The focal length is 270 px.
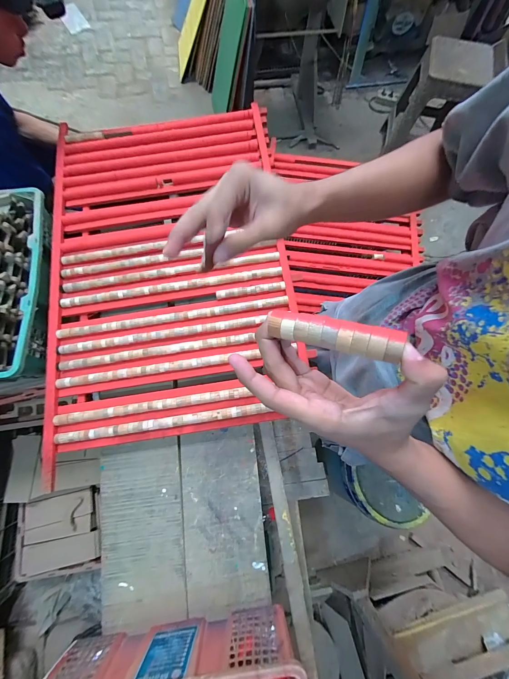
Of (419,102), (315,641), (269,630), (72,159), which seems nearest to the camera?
(269,630)

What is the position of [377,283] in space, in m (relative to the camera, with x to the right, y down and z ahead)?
(0.226, -0.102, 0.495)

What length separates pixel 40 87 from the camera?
1757mm

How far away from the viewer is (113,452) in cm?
63.4

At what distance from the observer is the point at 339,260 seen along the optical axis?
1.03 metres

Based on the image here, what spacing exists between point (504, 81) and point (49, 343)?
0.86 metres

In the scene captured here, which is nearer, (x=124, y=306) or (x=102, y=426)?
(x=102, y=426)

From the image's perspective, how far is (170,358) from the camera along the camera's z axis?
24.89 inches

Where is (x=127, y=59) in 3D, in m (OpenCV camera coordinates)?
(-0.899, -1.987, 1.922)

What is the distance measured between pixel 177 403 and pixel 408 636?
947mm

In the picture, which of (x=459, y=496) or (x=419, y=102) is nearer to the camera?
(x=459, y=496)

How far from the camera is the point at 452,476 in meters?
0.23

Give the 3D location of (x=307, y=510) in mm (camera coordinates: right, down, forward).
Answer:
(223, 716, 1133)

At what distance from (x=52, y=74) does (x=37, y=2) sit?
183.3 centimetres

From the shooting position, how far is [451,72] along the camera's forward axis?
125.3 centimetres

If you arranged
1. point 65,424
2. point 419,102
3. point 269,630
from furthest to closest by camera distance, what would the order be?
point 419,102 → point 65,424 → point 269,630

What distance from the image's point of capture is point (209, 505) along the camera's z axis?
0.62 meters

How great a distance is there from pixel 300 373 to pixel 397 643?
1037 mm

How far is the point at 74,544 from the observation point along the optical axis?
999mm

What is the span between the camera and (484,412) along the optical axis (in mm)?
218

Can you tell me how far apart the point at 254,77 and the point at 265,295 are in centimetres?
201.0

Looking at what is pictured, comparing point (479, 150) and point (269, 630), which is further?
point (269, 630)

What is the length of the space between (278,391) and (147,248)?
2.084ft
